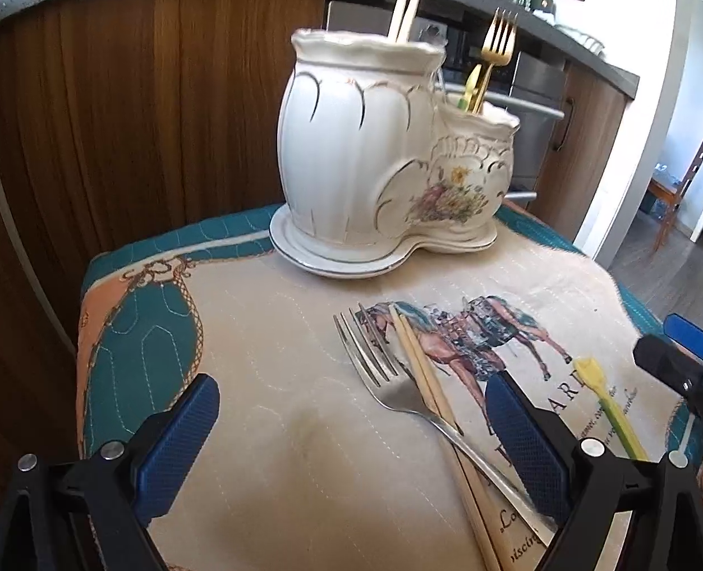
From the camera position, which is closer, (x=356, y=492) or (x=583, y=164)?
(x=356, y=492)

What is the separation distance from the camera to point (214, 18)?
295 mm

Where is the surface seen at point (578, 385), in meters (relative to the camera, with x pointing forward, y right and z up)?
(0.181, 0.146, -0.064)

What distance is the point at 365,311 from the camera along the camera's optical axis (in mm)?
214

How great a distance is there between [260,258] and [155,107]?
0.936 ft

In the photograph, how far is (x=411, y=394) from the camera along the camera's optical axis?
170mm

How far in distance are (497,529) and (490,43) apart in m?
0.351

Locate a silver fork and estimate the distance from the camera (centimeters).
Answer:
(393,382), 17.5 centimeters

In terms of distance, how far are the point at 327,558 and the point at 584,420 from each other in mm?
162

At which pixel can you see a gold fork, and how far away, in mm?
(497, 43), 233 mm

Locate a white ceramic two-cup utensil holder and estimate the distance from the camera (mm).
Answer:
(387, 164), 166 mm

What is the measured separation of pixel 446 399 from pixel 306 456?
0.078m

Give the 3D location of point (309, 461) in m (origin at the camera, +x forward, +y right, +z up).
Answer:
(0.138, -0.018, -0.078)

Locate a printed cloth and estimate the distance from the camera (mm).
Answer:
[298,450], 141 mm

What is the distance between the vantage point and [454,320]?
21.7cm

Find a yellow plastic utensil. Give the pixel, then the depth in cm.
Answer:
(606, 405), 16.8 cm

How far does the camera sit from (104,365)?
0.149 meters

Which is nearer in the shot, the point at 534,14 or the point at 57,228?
the point at 57,228

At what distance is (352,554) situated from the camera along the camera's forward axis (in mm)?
107

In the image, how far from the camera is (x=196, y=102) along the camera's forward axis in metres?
0.358

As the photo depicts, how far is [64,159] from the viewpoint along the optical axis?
307mm

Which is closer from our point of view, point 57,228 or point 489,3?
point 57,228
